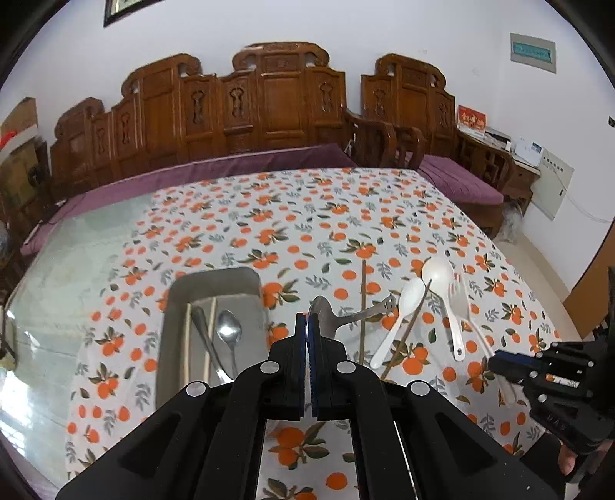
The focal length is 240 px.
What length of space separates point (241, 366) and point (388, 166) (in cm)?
79.8

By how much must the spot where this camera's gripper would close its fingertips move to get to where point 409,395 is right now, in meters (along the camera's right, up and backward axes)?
(0.033, -0.009, 0.068)

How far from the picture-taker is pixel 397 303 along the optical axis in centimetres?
32.1

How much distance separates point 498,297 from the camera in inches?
12.72

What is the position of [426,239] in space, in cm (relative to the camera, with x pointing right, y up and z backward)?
(24.2, 4.4, -43.3)

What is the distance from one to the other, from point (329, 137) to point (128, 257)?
1.154 metres

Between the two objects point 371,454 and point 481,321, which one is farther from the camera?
point 481,321

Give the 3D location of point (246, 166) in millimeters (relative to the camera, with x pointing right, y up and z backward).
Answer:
(-278, 433, -994)

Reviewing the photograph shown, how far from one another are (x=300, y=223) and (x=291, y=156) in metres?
0.749

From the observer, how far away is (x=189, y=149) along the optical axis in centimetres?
108.1

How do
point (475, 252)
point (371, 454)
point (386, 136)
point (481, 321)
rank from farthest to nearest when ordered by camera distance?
1. point (386, 136)
2. point (475, 252)
3. point (481, 321)
4. point (371, 454)

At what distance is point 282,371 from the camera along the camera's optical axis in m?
0.078

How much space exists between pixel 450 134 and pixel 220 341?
1.732 m

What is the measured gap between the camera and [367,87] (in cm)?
105.9

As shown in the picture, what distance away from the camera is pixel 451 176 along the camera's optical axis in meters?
0.948

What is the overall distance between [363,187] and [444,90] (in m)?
1.306

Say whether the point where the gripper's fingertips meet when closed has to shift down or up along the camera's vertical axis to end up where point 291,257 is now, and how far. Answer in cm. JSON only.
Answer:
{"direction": "up", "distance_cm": 4.1}

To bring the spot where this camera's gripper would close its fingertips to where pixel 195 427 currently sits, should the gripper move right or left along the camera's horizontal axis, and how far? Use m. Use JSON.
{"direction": "left", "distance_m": 0.032}

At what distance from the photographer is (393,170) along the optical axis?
2.309 ft

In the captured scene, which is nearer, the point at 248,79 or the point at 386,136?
the point at 386,136

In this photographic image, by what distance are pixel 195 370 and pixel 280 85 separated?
1316 mm

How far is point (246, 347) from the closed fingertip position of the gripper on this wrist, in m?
0.172

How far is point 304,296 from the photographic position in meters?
0.331

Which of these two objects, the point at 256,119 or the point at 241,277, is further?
the point at 256,119

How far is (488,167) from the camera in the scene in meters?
1.001

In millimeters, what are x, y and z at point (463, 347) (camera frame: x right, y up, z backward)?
(216, -119, -259)

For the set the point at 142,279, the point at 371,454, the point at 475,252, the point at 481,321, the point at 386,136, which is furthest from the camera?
the point at 386,136
